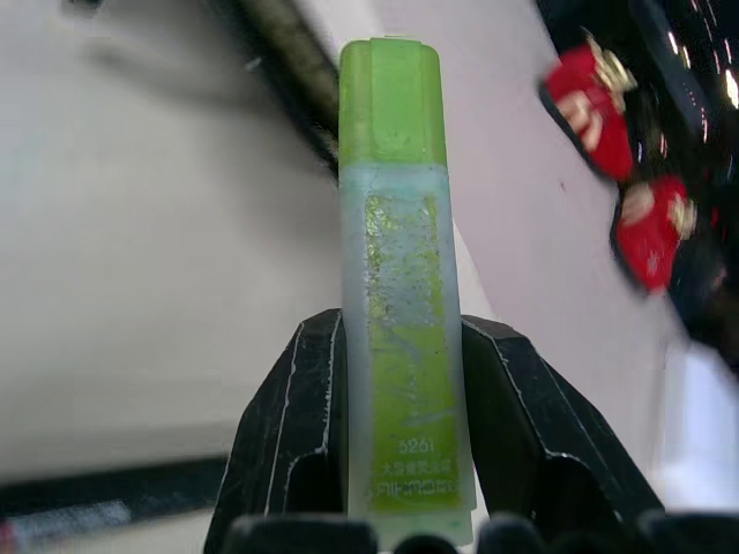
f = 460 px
Estimate how far from the lens the translucent green highlighter near x=398, y=278 is. (Unit: mm) -> approx. 91 millimeters
Estimate how far from the lens pixel x=427, y=279 is. (Unit: mm) -> approx. 91 millimeters
Estimate how far from the lens pixel x=601, y=259 is. (Unit: mm) -> approx. 503 millimeters
Estimate how far from the lens pixel x=574, y=87 is. (Unit: mm) -> approx. 506 millimeters
